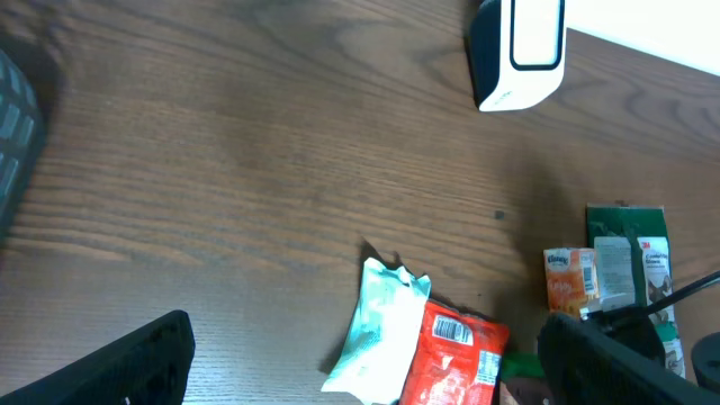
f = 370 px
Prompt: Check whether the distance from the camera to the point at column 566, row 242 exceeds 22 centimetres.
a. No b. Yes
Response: b.

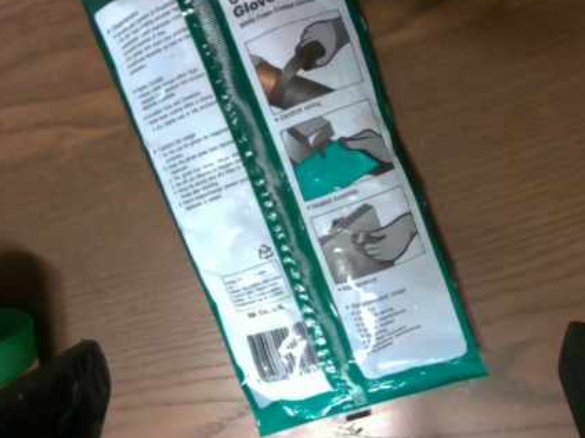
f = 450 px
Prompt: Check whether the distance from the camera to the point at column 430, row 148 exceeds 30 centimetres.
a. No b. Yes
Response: a.

